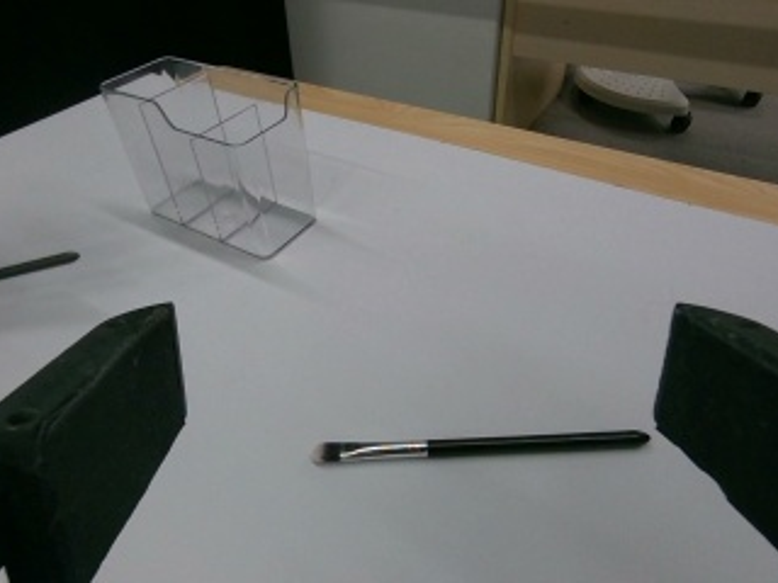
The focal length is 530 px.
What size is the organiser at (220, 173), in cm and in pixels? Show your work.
Actual span ≈ 15.3 cm
Opposite edges: (188, 60), (267, 256)
Apparent span = sqrt((267 - 188)^2 + (256 - 60)^2) = 211 px
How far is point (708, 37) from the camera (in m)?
1.17
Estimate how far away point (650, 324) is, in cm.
29.6
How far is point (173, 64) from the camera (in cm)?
37.7
